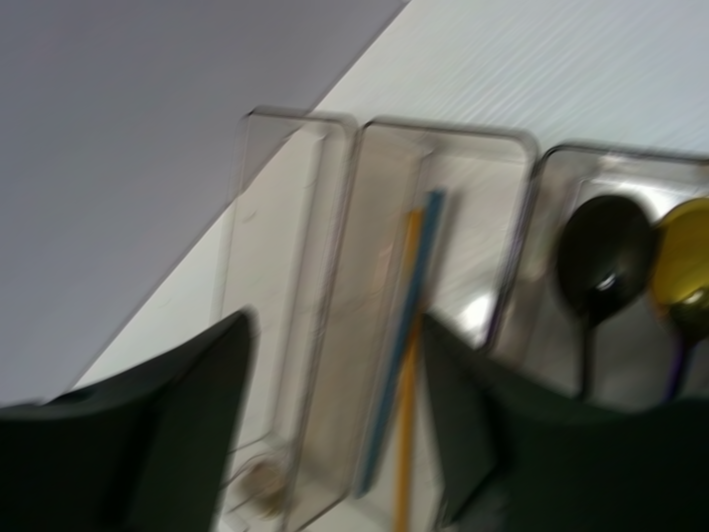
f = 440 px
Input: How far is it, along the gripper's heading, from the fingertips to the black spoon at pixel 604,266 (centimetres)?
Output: 3.4 centimetres
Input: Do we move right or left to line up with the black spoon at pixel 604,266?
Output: right
